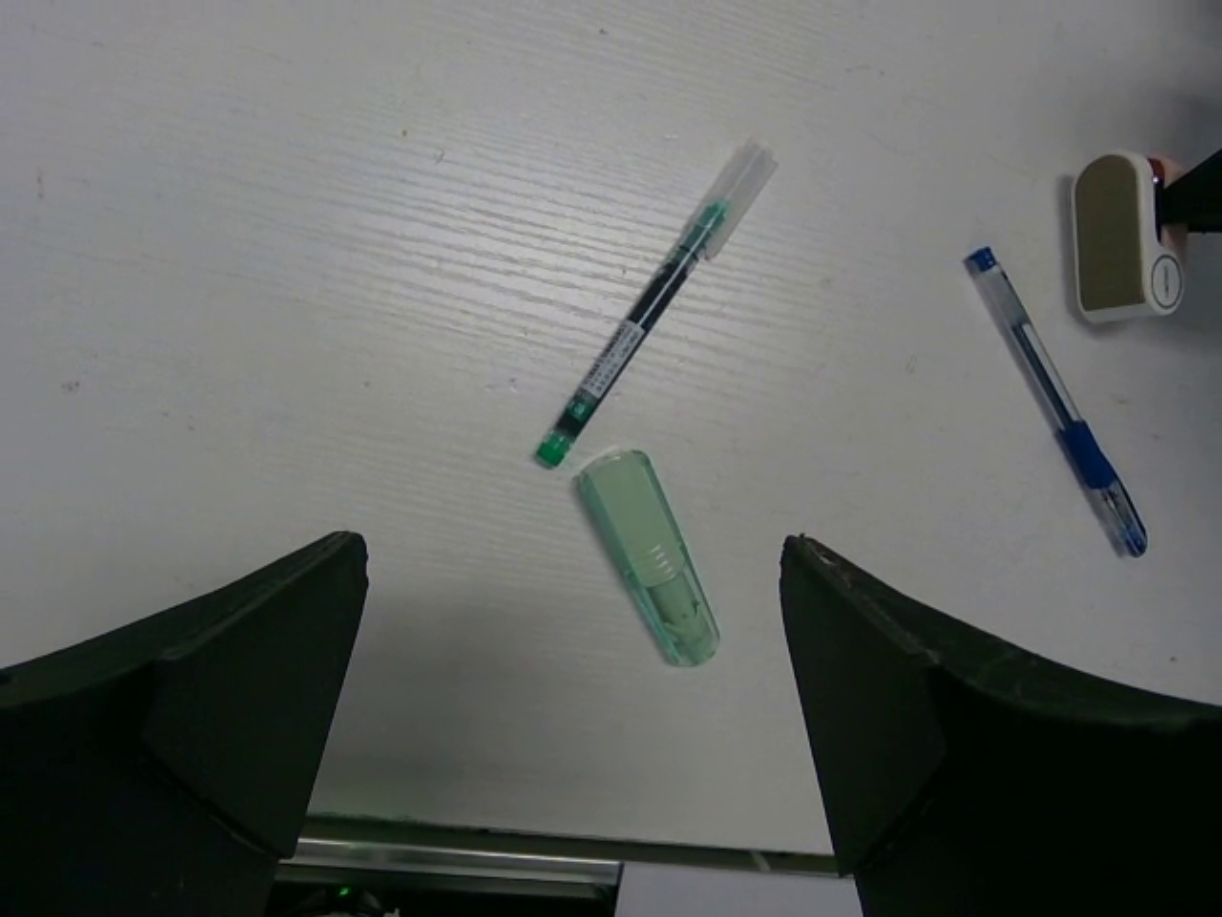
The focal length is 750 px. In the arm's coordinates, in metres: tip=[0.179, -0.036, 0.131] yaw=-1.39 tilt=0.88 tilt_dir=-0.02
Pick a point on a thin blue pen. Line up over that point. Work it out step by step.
Thin blue pen: at (1054, 400)
Going straight down, the gripper lands at: (505, 501)
Offset right in the image: about 0.228 m
Offset up in the image: about 0.040 m
Image right, in the arm's axes = (cos(yaw), sin(yaw)) = (cos(-1.39), sin(-1.39)) = (0.180, -0.984)
Image up, in the arm's axes = (-sin(yaw), cos(yaw)) = (0.984, 0.180)
Move = offset right * image right + offset up * image up = 0.228 * (0.180, -0.984) + 0.040 * (0.984, 0.180) = (0.080, -0.217) m
Goal = tip + move = (0.179, -0.036) + (0.080, -0.217) = (0.259, -0.253) m
Length of the move = sqrt(0.080^2 + (-0.217)^2) = 0.231 m
Lined up before the move (within 0.02 m)? 0.231 >= 0.02, so no
